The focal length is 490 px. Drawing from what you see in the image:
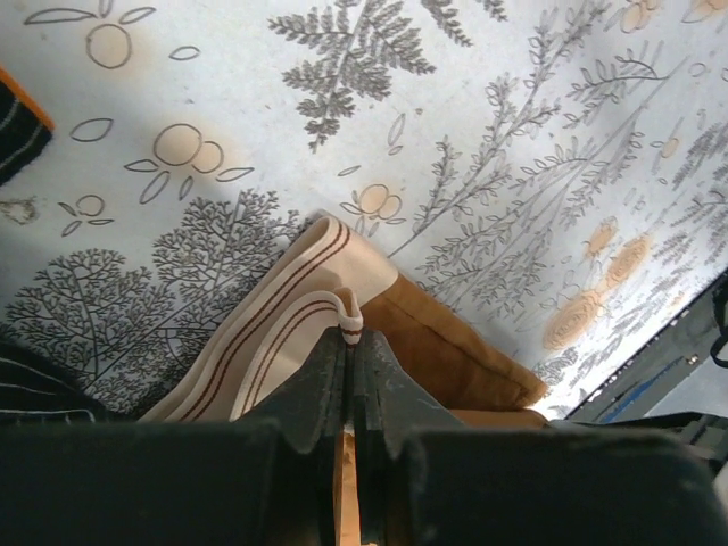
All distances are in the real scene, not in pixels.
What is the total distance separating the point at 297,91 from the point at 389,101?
0.027 meters

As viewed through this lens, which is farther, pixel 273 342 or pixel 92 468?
pixel 273 342

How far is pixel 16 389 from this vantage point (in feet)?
0.337

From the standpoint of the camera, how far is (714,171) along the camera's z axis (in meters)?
0.247

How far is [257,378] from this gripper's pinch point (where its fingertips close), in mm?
35

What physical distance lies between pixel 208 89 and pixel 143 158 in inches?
0.86

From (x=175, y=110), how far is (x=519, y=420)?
22.4 centimetres

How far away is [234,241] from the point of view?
0.449 feet

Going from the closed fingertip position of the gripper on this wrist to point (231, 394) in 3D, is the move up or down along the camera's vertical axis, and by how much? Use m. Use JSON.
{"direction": "down", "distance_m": 0.019}

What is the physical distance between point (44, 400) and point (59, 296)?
0.086 feet

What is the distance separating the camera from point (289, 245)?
0.480ft

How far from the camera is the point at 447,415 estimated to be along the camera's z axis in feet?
0.262

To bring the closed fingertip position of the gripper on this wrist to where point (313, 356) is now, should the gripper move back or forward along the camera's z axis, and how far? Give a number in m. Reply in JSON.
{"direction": "back", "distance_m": 0.036}

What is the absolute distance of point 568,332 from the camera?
271 mm

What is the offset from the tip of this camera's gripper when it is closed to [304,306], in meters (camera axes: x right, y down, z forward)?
(-0.016, -0.010, 0.003)

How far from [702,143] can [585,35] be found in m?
0.114

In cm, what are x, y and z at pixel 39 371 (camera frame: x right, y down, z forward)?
(-7.7, 2.3, 11.4)

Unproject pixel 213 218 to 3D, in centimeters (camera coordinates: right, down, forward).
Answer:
(-4.0, -1.4, 13.0)

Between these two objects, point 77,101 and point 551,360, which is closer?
point 77,101

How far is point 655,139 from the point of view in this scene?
20.6 cm

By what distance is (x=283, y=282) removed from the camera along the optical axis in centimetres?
14.9

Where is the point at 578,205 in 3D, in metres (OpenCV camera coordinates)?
(0.091, -0.029, 0.207)

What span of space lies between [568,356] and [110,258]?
0.254m

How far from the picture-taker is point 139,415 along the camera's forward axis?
15.6cm

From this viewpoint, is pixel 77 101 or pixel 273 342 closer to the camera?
pixel 77 101

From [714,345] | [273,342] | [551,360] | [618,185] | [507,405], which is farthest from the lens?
[714,345]

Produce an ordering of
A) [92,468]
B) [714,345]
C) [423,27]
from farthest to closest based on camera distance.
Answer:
[714,345], [423,27], [92,468]
